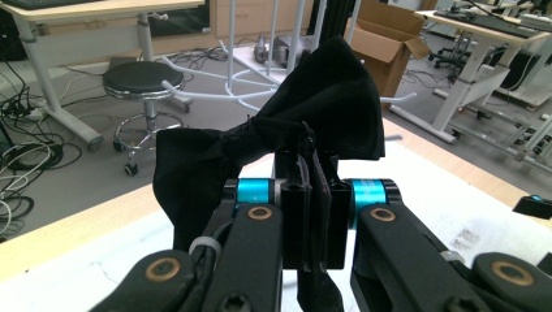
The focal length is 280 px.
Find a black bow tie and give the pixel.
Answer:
[287,122]

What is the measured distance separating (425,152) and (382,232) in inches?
23.87

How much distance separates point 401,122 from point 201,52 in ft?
6.115

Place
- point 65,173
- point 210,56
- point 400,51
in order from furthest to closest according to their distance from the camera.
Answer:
point 210,56 → point 400,51 → point 65,173

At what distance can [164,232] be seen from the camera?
34.9 cm

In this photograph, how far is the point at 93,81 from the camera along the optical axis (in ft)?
6.416

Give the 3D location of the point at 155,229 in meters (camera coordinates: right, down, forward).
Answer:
(-0.150, 0.092, 0.351)

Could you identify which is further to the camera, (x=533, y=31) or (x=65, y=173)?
(x=533, y=31)

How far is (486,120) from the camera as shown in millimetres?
2283

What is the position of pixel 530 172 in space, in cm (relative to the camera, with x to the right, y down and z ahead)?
(161.3, 10.3, 177.8)

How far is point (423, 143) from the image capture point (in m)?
0.628

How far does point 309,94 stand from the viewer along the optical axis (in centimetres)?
12.4

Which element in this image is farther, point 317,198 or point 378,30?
point 378,30

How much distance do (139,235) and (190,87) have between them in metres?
1.878

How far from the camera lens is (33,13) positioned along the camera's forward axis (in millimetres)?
942

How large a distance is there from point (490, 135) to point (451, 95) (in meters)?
0.556

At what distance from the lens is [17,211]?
107.1 cm

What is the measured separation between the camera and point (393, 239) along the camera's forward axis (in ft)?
0.207
